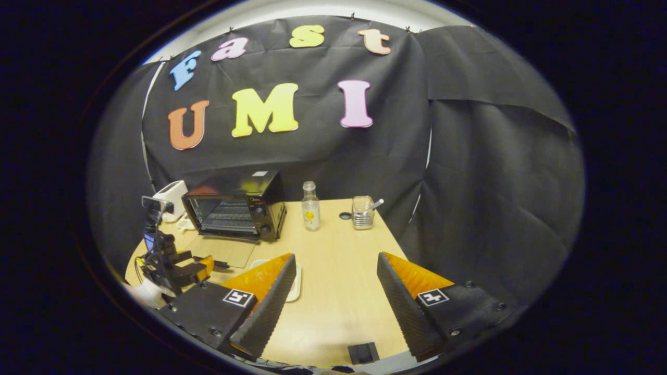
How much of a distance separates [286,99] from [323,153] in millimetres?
370

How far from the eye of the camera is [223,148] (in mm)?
712

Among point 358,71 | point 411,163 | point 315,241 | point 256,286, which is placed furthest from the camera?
point 411,163

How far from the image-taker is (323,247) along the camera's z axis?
19.72 inches

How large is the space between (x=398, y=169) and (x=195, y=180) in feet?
3.96

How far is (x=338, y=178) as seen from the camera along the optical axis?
0.86 metres

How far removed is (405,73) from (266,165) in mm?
955

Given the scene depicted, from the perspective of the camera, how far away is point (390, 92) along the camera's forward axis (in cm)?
68.8

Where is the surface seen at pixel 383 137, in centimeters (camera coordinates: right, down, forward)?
(25.1, -31.6, 79.1)

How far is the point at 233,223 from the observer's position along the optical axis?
545 mm

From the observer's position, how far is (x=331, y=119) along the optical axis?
73.8cm

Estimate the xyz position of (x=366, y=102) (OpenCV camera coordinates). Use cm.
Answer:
(15.4, -49.8, 70.6)

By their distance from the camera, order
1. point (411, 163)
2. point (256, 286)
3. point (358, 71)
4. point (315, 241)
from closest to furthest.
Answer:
1. point (256, 286)
2. point (315, 241)
3. point (358, 71)
4. point (411, 163)

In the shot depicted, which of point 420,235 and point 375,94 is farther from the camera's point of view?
point 420,235

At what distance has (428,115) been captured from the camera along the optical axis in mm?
734

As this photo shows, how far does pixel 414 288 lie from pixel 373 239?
1.536 feet

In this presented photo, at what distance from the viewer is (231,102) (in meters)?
0.61

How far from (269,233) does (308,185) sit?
0.714 ft

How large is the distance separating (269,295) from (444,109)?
3.196 feet

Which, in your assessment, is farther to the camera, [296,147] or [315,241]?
[296,147]

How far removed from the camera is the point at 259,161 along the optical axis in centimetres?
77.8

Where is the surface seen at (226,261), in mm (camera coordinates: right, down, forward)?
(-349, 256, 409)
